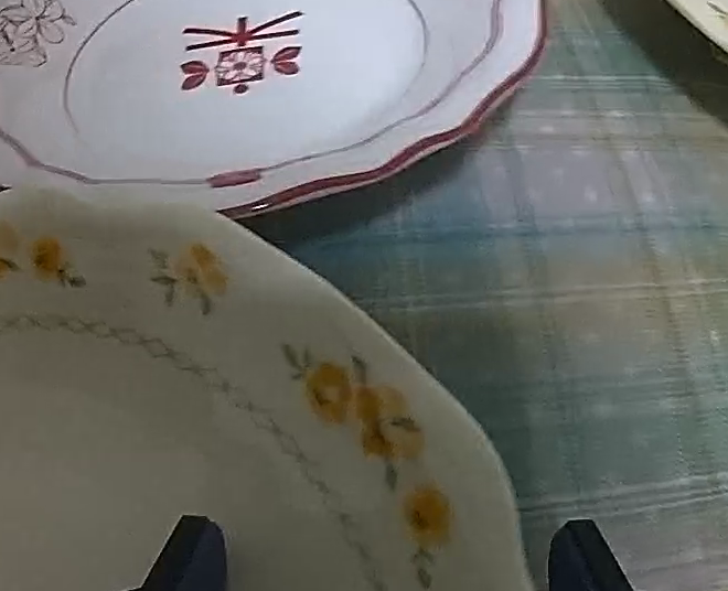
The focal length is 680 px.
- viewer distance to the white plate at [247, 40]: 20.5 cm.
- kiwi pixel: Kiwi not visible.
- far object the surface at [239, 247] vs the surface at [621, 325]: The surface at [621, 325].
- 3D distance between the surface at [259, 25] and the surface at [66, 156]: 8.1 cm.
